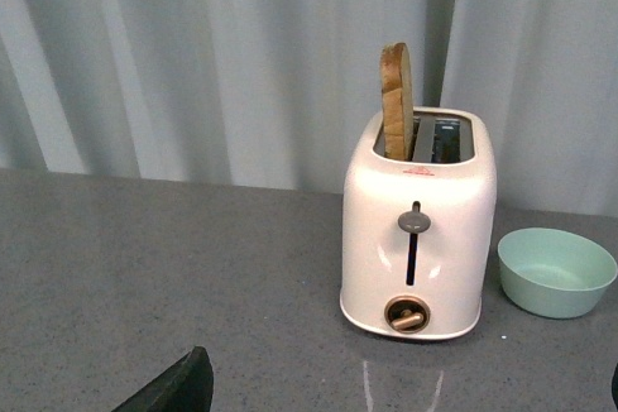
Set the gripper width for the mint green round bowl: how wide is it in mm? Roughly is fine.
roughly 116 millimeters

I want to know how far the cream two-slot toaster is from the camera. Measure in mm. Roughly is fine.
Somewhere near 394 millimeters.

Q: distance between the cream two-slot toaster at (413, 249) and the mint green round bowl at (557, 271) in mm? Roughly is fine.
I'd say 248 millimeters.

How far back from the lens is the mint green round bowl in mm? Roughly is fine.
That's 564 millimeters.

